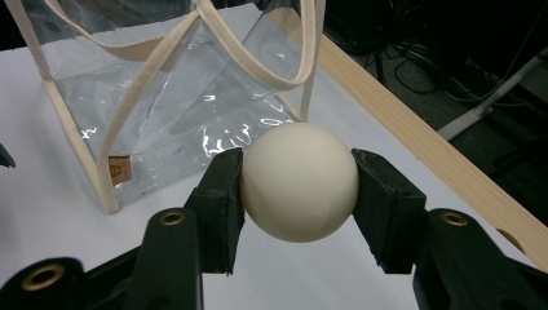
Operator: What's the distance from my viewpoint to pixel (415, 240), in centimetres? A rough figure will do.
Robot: Approximately 7 centimetres.
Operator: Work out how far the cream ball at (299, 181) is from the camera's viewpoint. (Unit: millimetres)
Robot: That's 78 millimetres.
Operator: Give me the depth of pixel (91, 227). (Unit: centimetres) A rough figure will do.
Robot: Somewhere near 26 centimetres.
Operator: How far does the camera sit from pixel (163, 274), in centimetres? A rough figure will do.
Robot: That's 5 centimetres.
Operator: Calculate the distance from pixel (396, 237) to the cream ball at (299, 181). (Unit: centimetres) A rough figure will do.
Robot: Best guess: 3 centimetres.
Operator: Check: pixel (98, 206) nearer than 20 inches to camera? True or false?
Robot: True.
